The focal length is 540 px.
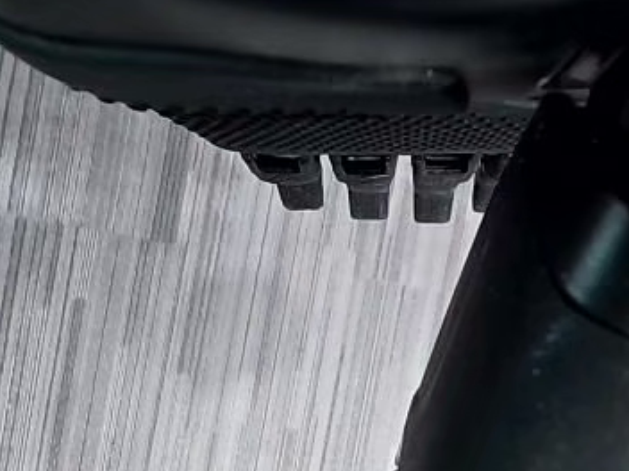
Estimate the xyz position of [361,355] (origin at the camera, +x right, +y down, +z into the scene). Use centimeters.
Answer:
(8.3, 21.2, 94.5)

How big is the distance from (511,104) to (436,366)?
0.034 metres

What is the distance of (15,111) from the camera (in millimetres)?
592

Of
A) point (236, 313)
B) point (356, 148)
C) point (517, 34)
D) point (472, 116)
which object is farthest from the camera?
point (236, 313)

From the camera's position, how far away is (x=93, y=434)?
680 millimetres

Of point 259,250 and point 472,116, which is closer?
point 472,116

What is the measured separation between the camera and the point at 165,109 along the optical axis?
0.081 m

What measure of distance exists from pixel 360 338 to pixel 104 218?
0.458m

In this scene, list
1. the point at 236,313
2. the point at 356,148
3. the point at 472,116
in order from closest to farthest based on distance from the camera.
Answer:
the point at 472,116 < the point at 356,148 < the point at 236,313

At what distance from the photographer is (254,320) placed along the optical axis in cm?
79.6

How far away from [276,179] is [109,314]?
0.549 metres

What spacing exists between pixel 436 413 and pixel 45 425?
2.227 feet

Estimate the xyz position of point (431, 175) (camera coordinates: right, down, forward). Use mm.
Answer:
(35, -18, 161)

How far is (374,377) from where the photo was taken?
97.5 cm

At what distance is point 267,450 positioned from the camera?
841 mm

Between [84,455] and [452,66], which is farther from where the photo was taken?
[84,455]

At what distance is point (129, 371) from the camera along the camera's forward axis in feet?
2.281

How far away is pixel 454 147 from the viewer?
4.34 inches

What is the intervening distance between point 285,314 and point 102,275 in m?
0.262

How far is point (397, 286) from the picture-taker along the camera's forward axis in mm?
984

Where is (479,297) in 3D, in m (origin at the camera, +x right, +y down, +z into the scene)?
(0.019, 0.007, 0.060)

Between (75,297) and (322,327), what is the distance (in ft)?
1.186
